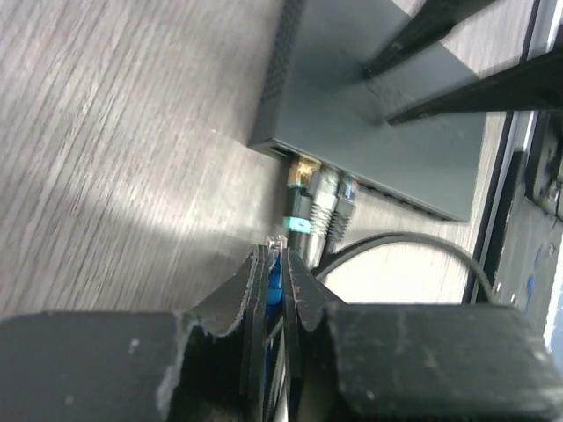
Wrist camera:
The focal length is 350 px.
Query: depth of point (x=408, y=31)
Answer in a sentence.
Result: The distance between the camera and point (x=408, y=31) comes out to 14.0 cm.
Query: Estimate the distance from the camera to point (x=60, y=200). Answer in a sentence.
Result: Measured from the camera, point (x=60, y=200) is 12.8 cm away.
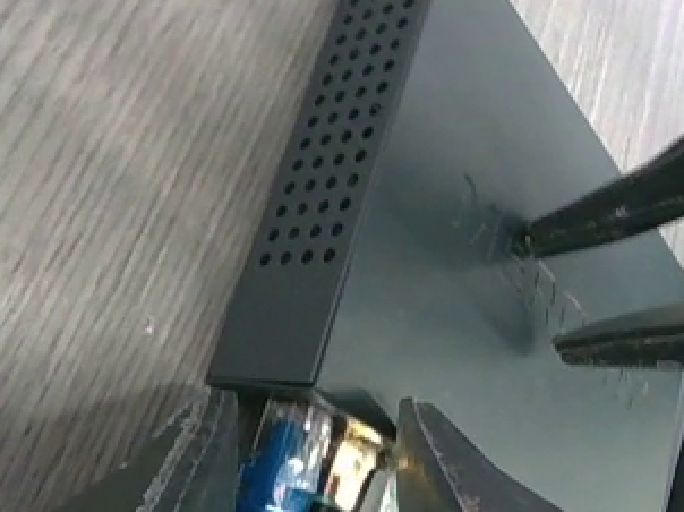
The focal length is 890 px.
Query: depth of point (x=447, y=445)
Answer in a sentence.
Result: The distance between the camera and point (x=447, y=445) comes out to 11.5 cm.
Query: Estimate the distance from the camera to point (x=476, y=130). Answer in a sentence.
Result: Measured from the camera, point (x=476, y=130) is 18.0 cm away.
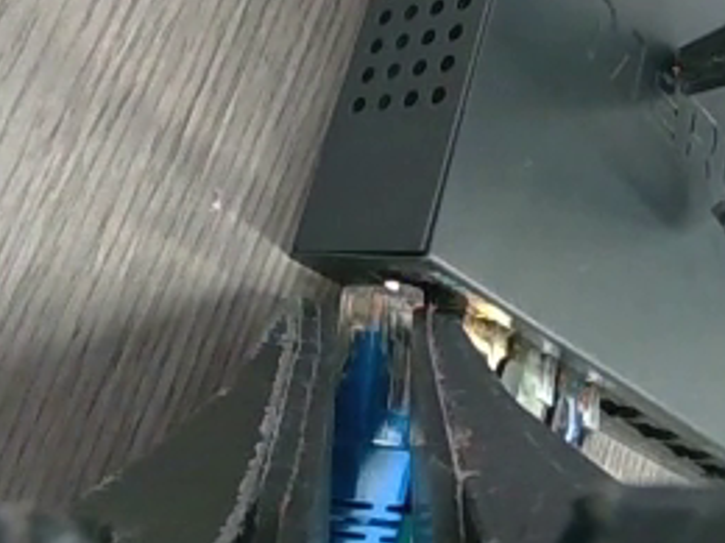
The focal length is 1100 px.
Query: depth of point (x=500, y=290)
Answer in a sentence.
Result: The distance between the camera and point (x=500, y=290) comes out to 14.9 cm.
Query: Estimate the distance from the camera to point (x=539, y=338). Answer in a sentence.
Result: Measured from the camera, point (x=539, y=338) is 15.9 cm away.
